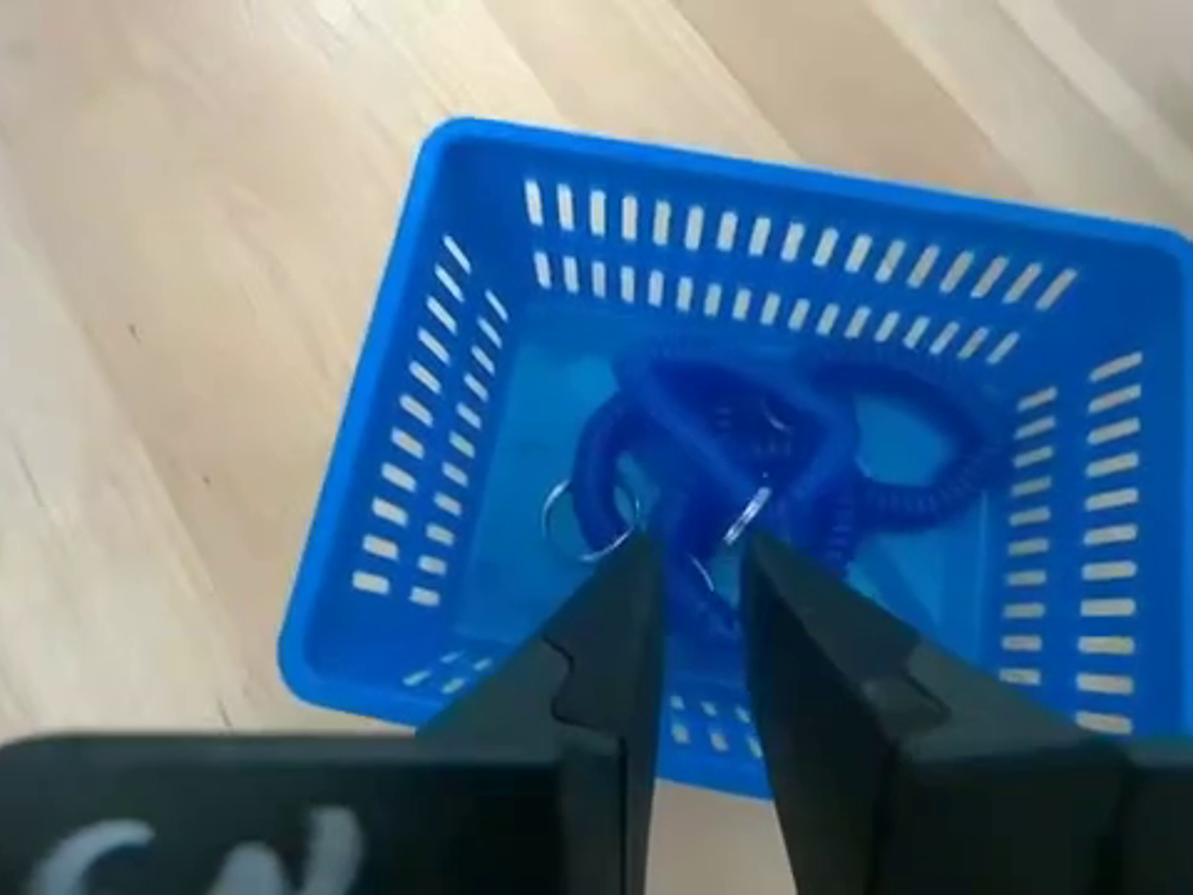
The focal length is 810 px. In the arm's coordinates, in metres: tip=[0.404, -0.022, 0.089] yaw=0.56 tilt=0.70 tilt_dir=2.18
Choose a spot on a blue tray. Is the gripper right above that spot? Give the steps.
Blue tray: at (428, 374)
Going straight down, the gripper lands at: (691, 633)
Error right in the picture ≈ -0.052 m
Error up in the picture ≈ 0.047 m
Picture right, in the arm's axes = (cos(yaw), sin(yaw)) = (cos(0.56), sin(0.56)) = (0.847, 0.531)
Picture up, in the arm's axes = (-sin(yaw), cos(yaw)) = (-0.531, 0.847)
Move = error right * picture right + error up * picture up = -0.052 * (0.847, 0.531) + 0.047 * (-0.531, 0.847) = (-0.069, 0.012) m
Goal = tip + move = (0.404, -0.022) + (-0.069, 0.012) = (0.335, -0.010) m
Length of the move = sqrt((-0.069)^2 + 0.012^2) = 0.070 m
Lined up (within 0.02 m)? 0.070 >= 0.02, so no
